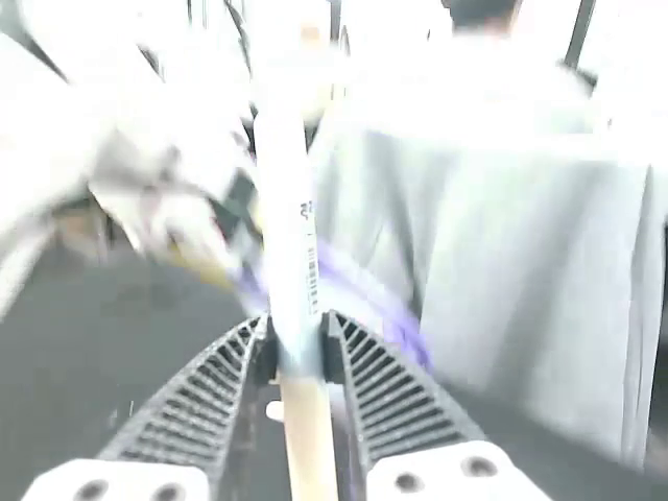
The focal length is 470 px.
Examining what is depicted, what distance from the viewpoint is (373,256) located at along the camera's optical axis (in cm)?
66.9

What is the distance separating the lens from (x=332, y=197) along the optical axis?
0.665m

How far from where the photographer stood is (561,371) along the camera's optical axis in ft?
2.038

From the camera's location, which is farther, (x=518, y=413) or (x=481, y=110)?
(x=481, y=110)

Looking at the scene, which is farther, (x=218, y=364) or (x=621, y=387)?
(x=621, y=387)

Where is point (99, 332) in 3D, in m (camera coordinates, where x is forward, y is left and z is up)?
(0.532, 0.255, -0.099)

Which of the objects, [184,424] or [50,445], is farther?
[50,445]

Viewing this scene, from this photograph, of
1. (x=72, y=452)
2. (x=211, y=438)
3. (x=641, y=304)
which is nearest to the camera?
(x=211, y=438)

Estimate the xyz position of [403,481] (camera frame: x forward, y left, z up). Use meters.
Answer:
(0.075, -0.012, -0.037)

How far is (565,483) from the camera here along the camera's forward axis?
0.385 m

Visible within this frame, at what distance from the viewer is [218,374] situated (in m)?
0.102

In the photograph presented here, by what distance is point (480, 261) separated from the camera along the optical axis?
62.2cm

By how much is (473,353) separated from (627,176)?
0.289m

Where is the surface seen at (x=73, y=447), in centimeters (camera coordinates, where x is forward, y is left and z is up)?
(39.4, 21.1, -16.9)

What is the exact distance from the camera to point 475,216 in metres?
0.612

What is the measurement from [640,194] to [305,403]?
57.0 cm

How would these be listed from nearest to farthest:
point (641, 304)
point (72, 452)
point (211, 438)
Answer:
point (211, 438) → point (72, 452) → point (641, 304)

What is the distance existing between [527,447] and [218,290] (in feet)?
1.296

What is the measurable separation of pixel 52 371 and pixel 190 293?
17.8 centimetres

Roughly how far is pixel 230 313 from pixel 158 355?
101mm

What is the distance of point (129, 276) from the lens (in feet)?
2.104

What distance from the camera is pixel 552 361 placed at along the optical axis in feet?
2.041

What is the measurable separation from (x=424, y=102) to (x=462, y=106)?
0.060 meters
